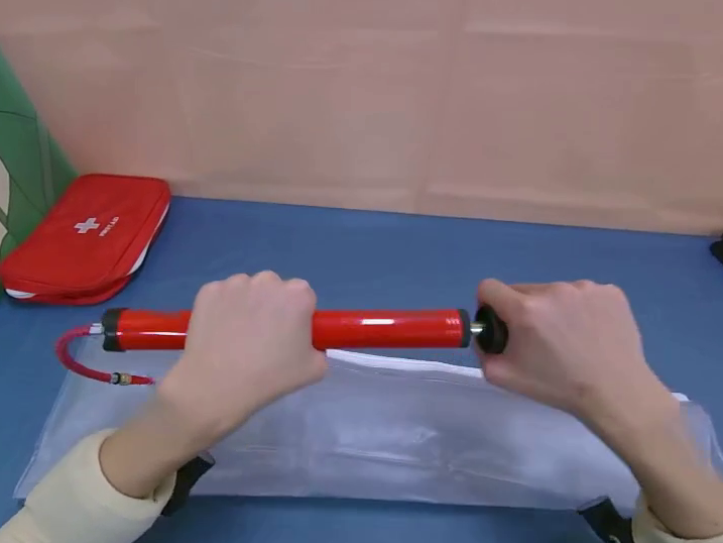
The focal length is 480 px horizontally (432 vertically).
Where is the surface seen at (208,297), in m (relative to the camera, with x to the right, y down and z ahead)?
(-0.093, 0.018, 0.281)

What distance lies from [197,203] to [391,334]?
19.13 inches

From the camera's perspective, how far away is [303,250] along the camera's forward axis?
0.634 meters

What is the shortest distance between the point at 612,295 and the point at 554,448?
179 mm

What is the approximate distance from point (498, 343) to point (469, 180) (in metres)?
0.388

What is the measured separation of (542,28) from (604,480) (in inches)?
18.89

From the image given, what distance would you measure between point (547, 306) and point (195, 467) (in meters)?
0.267

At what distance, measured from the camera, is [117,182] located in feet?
2.177

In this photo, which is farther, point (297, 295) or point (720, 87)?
point (720, 87)

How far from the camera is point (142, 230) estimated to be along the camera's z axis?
23.24 inches

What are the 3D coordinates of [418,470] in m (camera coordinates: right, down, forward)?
(0.045, 0.179, 0.390)

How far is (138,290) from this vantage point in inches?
22.07

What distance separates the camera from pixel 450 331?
32.3cm

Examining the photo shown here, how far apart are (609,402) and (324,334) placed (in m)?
0.175

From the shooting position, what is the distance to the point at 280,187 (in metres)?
0.687

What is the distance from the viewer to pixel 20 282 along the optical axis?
1.687 feet

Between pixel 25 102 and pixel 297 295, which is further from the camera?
pixel 25 102

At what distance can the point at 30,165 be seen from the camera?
1.903ft

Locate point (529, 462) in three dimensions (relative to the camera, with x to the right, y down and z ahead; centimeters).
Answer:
(13.7, 17.5, 40.6)

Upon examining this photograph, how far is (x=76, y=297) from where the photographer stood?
1.734ft
